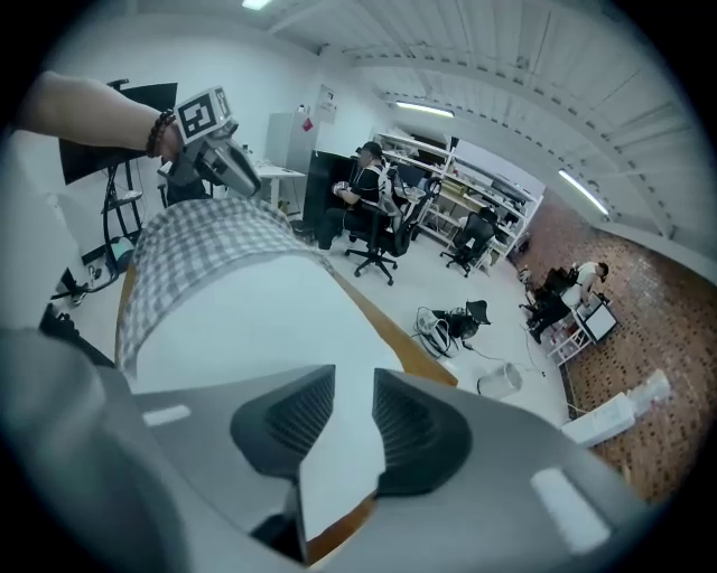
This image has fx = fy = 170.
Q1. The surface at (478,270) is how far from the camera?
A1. 113in

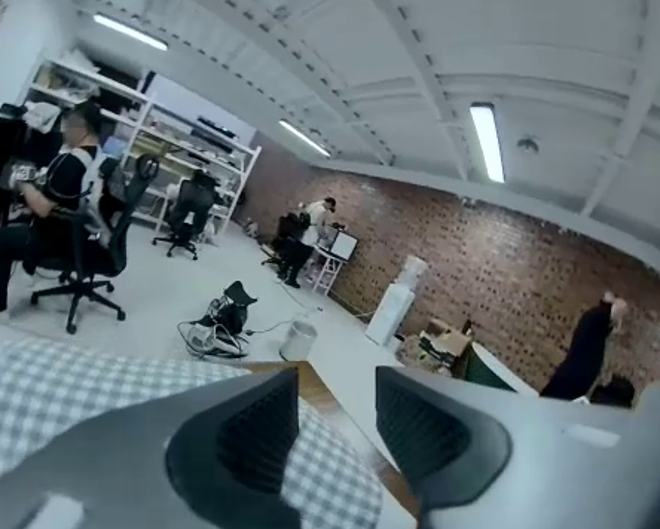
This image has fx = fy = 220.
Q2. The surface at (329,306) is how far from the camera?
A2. 130in

